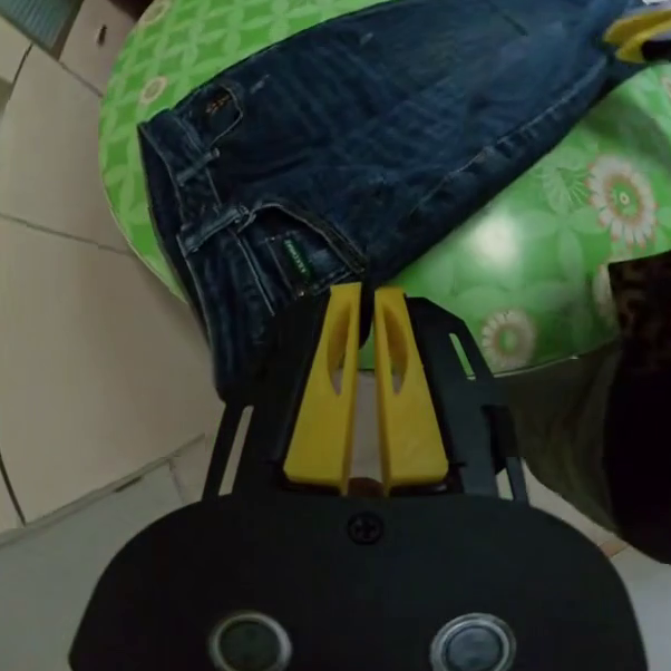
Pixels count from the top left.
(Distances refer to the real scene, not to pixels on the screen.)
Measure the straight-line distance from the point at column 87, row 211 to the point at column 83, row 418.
0.520 metres.
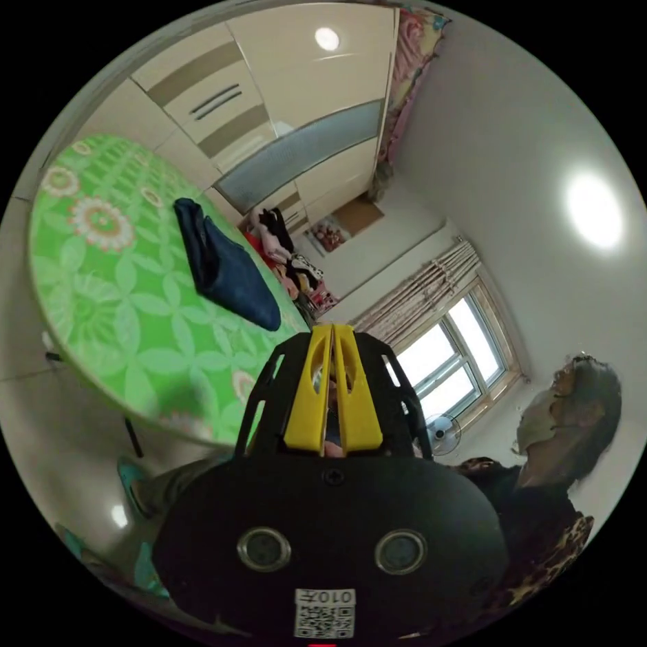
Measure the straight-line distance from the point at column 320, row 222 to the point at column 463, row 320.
3.238 metres.
